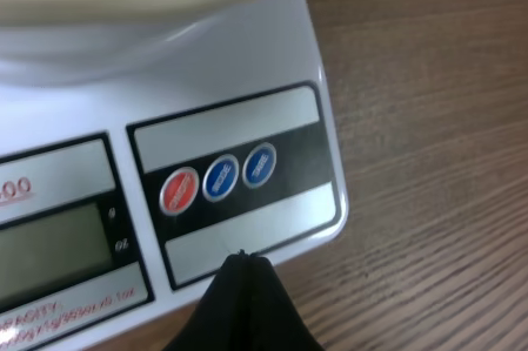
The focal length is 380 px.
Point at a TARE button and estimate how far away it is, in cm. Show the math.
Location: (221, 175)
Opposite edges: (210, 199), (232, 155)
Size in the image = √((232 − 210)² + (199 − 155)²) = 49 px
Real size ≈ 1.6 cm
Depth = focal length × real size ÷ size in the image = 380 × 1.6 ÷ 49 = 12.4 cm
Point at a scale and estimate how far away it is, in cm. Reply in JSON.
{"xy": [75, 193], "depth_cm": 10.7}
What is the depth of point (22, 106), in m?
0.101
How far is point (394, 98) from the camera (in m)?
0.177
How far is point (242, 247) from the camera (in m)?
0.130
